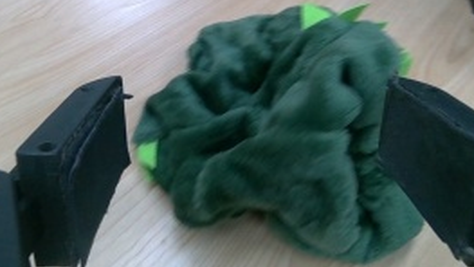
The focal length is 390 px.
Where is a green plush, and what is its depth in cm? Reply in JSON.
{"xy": [287, 125], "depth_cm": 17.4}
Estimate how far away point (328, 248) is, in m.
0.19
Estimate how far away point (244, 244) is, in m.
0.21
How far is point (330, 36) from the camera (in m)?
0.20
